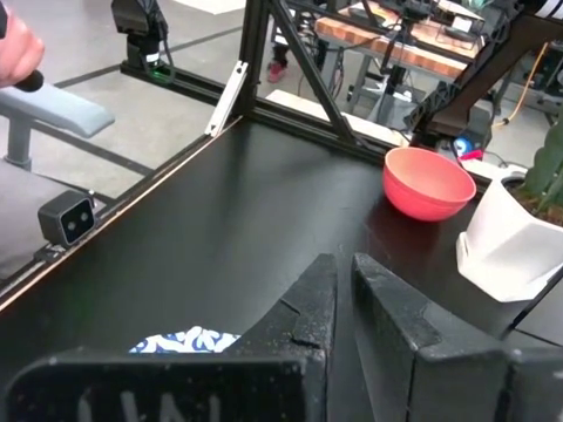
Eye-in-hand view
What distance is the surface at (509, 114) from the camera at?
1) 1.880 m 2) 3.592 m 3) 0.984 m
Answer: 2
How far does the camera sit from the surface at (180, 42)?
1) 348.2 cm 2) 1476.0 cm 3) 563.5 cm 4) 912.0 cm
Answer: 1
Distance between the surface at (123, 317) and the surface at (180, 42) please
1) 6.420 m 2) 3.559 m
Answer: 2
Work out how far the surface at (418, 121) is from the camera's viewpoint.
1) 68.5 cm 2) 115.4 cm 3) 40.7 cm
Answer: 1
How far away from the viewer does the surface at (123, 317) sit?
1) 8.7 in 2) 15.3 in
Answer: 2
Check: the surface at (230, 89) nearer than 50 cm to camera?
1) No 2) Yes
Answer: 1
